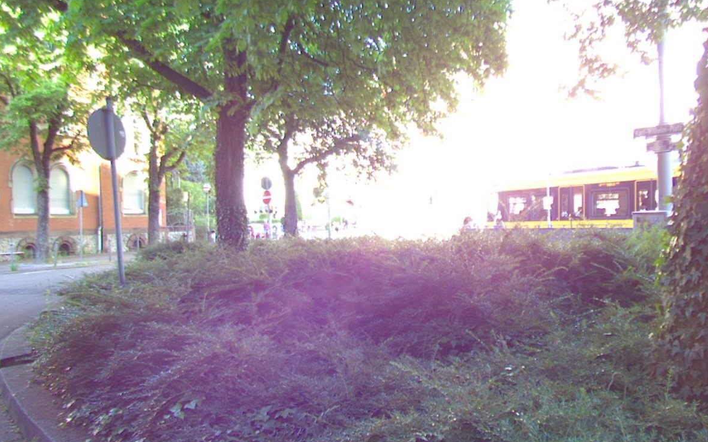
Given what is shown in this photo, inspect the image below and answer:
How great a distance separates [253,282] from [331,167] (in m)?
17.8

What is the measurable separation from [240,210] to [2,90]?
14855 mm

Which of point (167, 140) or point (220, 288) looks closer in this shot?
point (220, 288)

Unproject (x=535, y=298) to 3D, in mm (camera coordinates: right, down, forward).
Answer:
(1554, 645, 5032)

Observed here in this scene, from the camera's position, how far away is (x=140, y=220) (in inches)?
1396

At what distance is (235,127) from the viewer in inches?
543

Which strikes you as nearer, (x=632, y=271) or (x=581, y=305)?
(x=581, y=305)

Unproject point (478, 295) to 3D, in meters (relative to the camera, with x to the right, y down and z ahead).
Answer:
(1.08, 0.63, 5.11)

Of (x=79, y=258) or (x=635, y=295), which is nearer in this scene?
(x=635, y=295)

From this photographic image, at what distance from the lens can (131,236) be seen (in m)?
34.9

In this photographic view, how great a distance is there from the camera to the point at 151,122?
3063 centimetres

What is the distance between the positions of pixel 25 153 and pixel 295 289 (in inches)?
1122

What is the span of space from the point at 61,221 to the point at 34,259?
217 inches

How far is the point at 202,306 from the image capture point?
17.8 ft

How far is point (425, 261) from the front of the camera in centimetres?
545

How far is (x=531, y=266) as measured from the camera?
604cm

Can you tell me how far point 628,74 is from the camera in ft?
27.5

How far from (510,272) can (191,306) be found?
2.92 meters

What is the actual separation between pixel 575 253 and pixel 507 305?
1682mm

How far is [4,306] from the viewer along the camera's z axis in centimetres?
1270

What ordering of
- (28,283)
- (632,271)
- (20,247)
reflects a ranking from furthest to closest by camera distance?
(20,247) → (28,283) → (632,271)

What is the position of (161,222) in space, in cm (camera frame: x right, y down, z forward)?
(-1147, 9, 3677)

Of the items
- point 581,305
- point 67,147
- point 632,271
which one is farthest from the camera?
point 67,147
